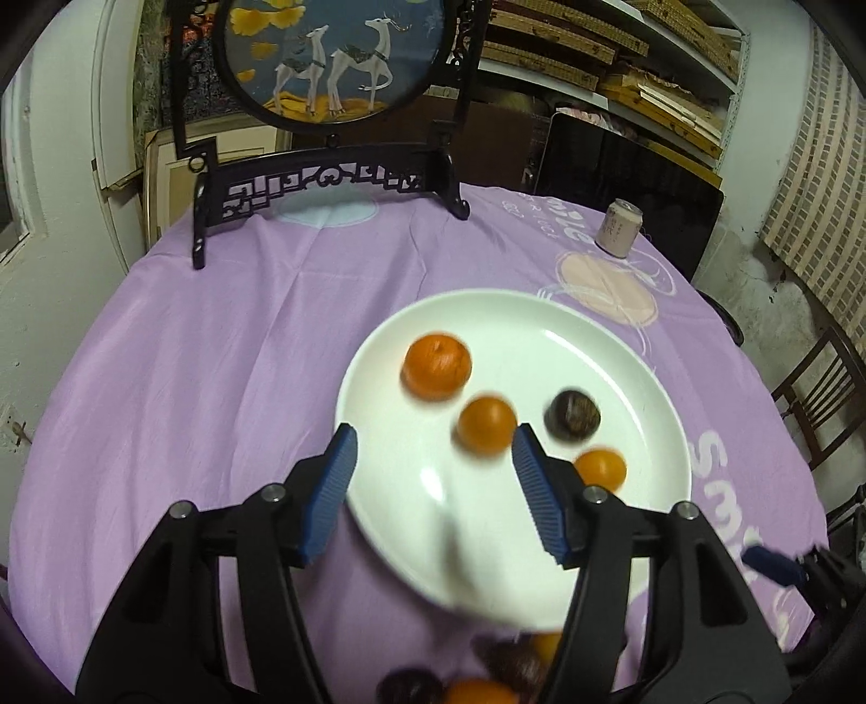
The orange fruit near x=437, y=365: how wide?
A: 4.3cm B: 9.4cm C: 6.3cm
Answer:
A
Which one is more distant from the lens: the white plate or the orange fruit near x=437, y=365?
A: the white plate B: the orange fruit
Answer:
B
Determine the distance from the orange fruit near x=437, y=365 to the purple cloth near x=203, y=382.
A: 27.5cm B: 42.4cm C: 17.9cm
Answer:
C
